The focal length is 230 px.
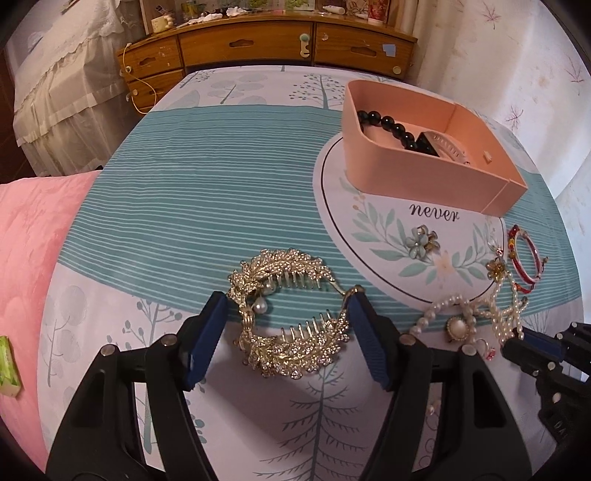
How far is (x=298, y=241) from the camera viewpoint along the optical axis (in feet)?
0.482

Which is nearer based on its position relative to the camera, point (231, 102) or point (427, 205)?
point (427, 205)

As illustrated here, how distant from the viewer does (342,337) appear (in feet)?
0.375

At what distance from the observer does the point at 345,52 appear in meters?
0.572

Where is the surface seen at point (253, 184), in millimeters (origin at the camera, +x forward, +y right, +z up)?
(171, -28, 37)

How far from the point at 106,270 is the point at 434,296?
0.781ft

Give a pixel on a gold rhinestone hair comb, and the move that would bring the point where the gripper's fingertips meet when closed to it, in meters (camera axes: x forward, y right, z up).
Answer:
(284,318), offset (-0.009, -0.002, -0.013)

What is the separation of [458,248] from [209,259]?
18.6 centimetres

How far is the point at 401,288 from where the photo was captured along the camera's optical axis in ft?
0.424

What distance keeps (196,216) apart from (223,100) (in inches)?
7.32

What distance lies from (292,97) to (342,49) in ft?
1.871

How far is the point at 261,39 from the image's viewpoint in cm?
56.3

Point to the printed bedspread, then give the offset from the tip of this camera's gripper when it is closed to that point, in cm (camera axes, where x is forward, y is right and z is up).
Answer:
(184,203), offset (3.2, -8.1, 5.7)

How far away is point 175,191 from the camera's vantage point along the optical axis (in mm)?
169

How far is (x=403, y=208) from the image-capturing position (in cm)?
16.1

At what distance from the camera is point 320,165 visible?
18.3cm

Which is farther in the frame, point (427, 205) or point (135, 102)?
point (135, 102)

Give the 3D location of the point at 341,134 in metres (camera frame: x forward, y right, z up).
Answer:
(0.208, 0.052, 0.097)

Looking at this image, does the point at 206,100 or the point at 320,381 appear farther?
the point at 206,100
